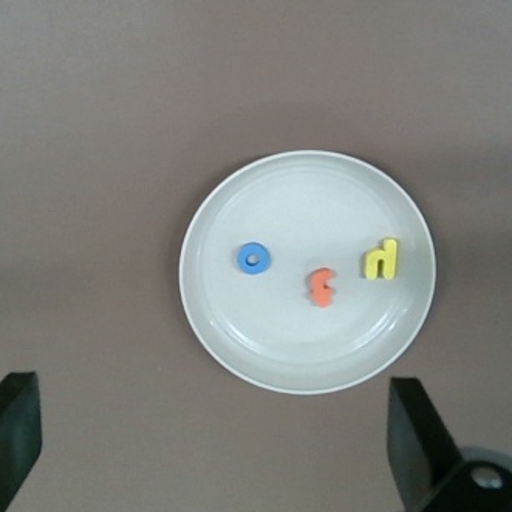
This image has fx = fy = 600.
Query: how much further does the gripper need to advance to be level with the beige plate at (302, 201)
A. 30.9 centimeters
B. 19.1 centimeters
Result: A
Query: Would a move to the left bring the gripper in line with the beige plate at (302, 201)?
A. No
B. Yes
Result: A
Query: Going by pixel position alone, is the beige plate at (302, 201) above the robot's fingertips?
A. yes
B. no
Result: A
